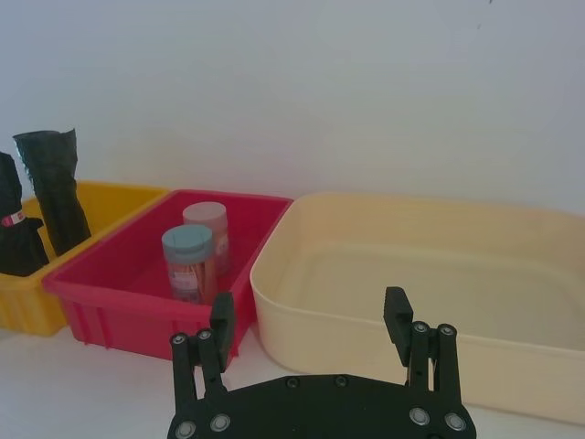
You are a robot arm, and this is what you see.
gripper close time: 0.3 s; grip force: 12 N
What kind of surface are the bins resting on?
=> A plain white surface
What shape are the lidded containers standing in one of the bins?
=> They are cylindrical, with round lids.
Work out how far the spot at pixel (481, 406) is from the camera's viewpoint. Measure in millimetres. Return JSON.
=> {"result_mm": 275}
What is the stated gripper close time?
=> 0.3 s
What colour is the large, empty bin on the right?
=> The large, empty bin is cream or pale beige.
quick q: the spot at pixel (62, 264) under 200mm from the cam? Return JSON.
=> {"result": false}
